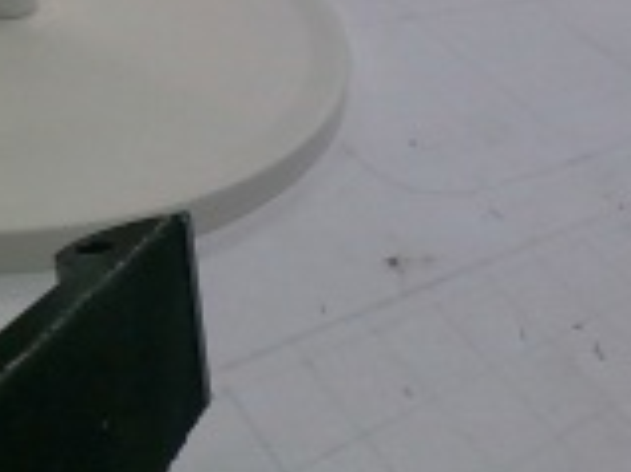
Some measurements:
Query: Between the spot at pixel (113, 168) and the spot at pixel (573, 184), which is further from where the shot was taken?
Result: The spot at pixel (573, 184).
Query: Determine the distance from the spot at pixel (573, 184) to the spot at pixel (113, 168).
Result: 14 centimeters.
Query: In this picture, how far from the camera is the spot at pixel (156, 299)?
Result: 9 centimeters.
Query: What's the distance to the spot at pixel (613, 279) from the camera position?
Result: 24 centimeters.
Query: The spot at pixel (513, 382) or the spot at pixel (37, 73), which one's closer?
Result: The spot at pixel (513, 382).
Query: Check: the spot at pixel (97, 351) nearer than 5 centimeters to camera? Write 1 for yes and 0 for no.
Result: 0
